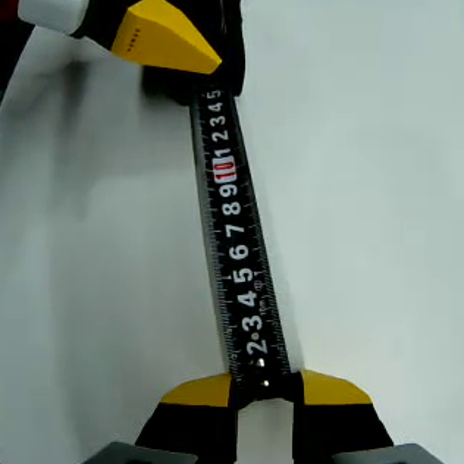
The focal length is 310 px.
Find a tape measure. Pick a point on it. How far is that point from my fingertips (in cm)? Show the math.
Where the fingertips would meet: pixel (274, 360), depth ≈ 12.5 cm
Tape measure: pixel (241, 281), depth ≈ 11.8 cm
Forward = object depth − fingertip depth = 11.8 − 12.5 = -0.7 cm
Right of the fingertips ≈ -1.3 cm
Down from the fingertips ≈ -3.8 cm
Straight-line distance = √(forward² + right² + down²) = √((-0.7)² + (-1.3)² + (-3.8)²) = 4.1 cm
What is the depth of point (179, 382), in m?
0.124
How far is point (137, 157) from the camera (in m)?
0.162
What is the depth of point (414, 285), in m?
0.134
